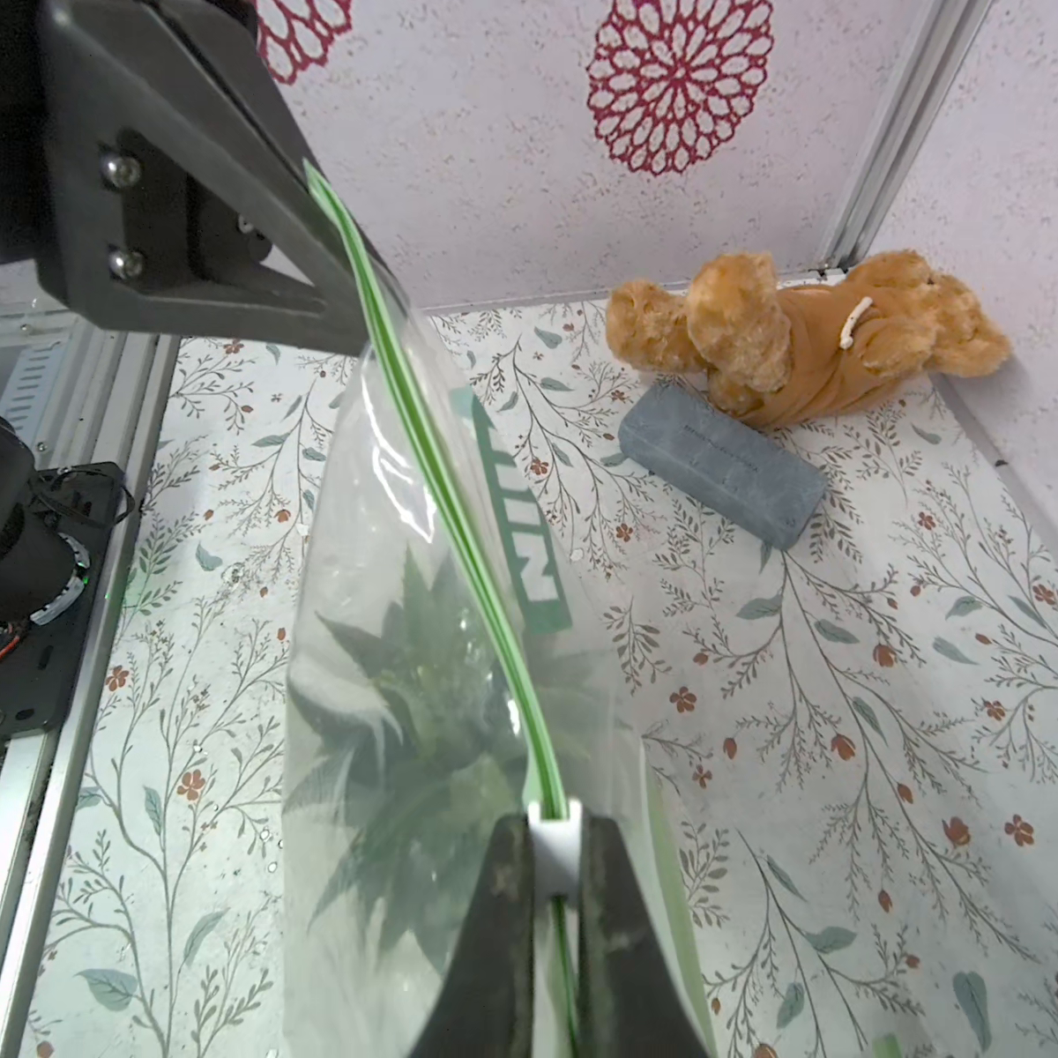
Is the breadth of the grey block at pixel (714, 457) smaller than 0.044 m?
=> no
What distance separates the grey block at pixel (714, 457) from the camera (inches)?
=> 18.6 in
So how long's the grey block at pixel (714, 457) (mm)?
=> 160 mm
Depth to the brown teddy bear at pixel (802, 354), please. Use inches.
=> 17.6 in
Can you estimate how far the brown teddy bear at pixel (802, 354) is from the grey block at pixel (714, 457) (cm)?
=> 9.5 cm
